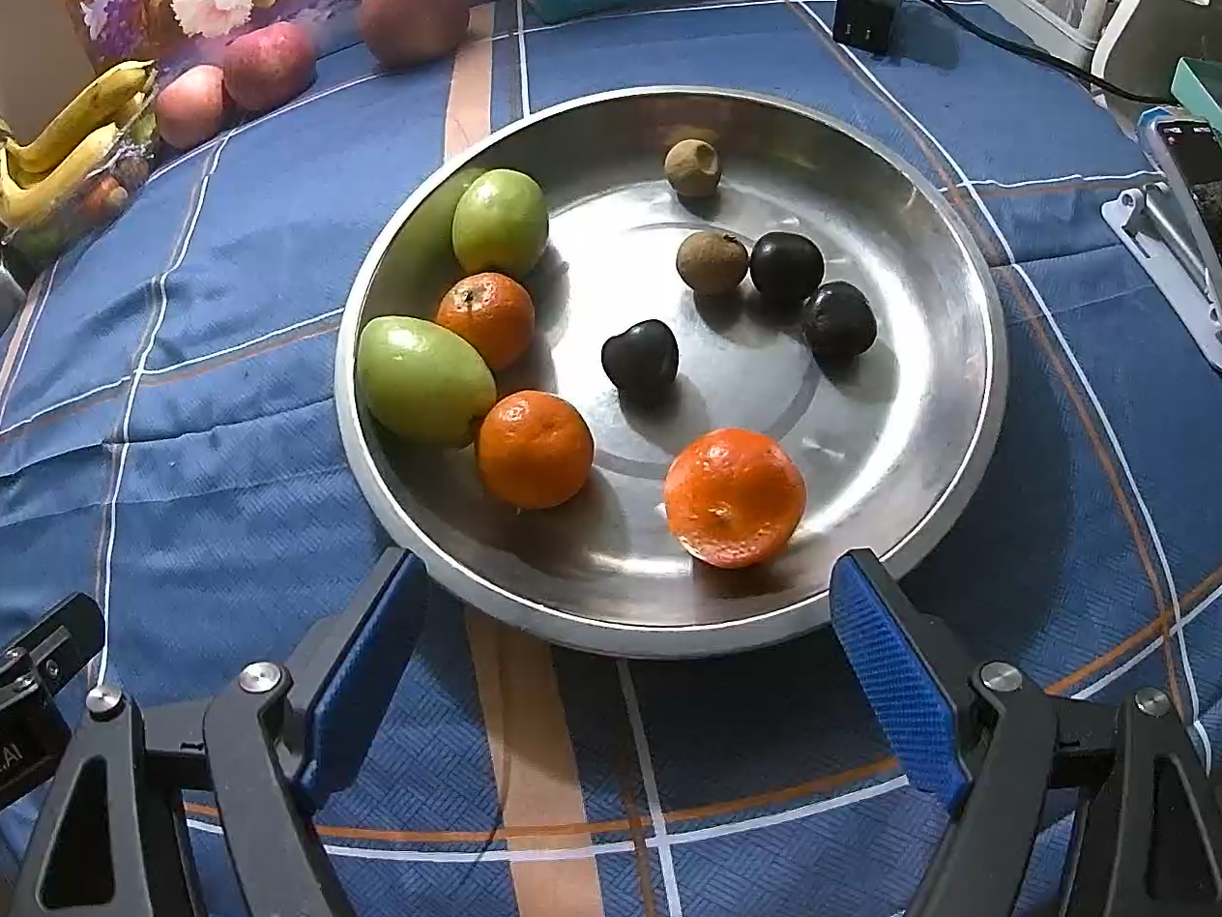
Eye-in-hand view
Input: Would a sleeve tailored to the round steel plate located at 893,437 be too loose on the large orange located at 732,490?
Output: Yes
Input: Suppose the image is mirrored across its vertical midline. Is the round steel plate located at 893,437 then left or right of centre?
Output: Left
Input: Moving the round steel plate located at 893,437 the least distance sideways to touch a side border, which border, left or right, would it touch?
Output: Right
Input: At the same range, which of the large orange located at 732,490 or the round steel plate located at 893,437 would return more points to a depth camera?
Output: The round steel plate
